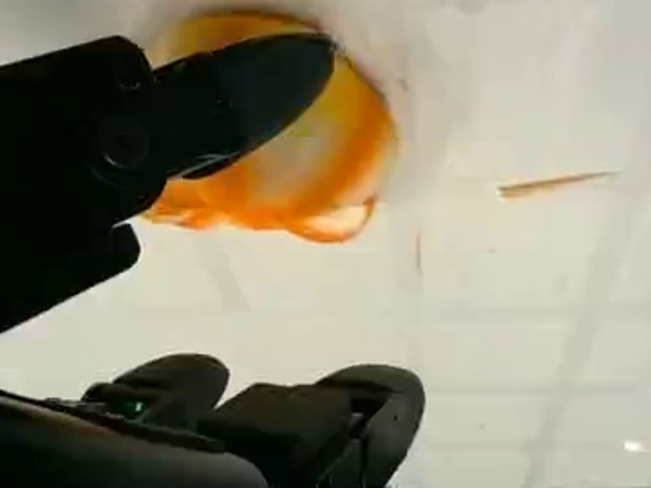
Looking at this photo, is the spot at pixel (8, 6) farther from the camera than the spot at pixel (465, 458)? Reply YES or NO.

NO

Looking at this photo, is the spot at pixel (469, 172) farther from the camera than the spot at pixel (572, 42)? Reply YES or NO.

YES

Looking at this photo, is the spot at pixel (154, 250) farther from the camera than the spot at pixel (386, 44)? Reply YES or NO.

YES

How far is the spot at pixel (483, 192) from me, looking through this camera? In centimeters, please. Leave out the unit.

28.2

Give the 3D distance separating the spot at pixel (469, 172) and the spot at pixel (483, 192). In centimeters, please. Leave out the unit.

1.2

